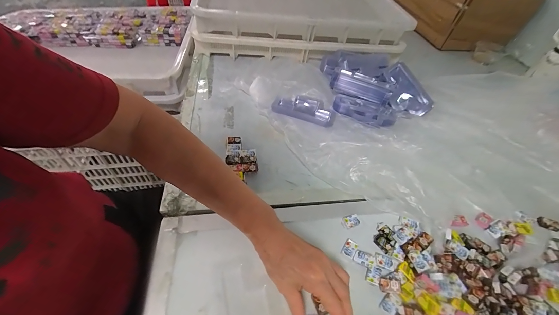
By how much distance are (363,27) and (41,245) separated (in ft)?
2.434

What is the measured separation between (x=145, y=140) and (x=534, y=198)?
595 millimetres

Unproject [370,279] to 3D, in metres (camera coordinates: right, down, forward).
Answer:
(0.124, 0.165, 0.321)

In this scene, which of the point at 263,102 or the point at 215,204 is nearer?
the point at 215,204

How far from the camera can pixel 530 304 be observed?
30.8 centimetres

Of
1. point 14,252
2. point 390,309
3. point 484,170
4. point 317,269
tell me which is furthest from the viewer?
point 484,170

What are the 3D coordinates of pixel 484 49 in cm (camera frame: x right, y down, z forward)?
(72.7, -38.3, 83.7)

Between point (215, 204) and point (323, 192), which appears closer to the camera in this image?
point (215, 204)

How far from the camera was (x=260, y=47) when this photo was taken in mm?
668

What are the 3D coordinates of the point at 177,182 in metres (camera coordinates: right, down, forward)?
(-0.129, 0.032, 0.298)

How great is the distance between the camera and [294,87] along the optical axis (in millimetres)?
561

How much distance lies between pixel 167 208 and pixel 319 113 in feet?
1.173

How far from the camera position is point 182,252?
12.96 inches

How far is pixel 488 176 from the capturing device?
1.376 ft

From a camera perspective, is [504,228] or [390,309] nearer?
[390,309]

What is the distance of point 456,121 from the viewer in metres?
0.506

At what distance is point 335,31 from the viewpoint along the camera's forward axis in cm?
64.3

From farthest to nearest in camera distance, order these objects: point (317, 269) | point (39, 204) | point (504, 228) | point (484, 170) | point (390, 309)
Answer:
1. point (484, 170)
2. point (504, 228)
3. point (390, 309)
4. point (317, 269)
5. point (39, 204)

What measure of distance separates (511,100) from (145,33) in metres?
0.929

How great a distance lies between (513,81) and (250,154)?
0.501 m

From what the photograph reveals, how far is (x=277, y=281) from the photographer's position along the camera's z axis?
0.904ft

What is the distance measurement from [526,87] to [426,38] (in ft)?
1.840

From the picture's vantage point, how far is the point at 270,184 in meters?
0.416
